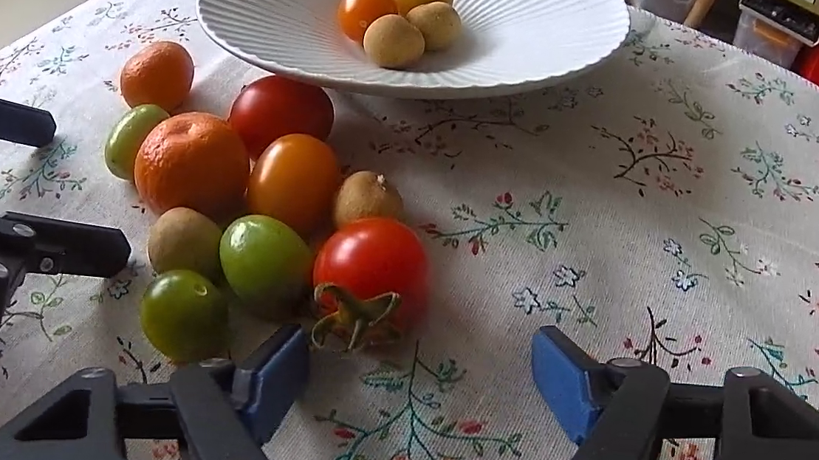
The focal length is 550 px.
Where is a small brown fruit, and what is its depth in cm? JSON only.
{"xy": [364, 197], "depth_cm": 17.2}
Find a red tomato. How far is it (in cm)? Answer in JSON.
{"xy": [368, 261], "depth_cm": 14.4}
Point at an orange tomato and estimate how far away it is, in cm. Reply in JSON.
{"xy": [364, 4], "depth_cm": 24.8}
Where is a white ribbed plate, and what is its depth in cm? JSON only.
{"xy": [544, 17], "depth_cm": 26.2}
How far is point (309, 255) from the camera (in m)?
0.160
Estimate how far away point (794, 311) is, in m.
0.171
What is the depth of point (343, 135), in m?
0.223
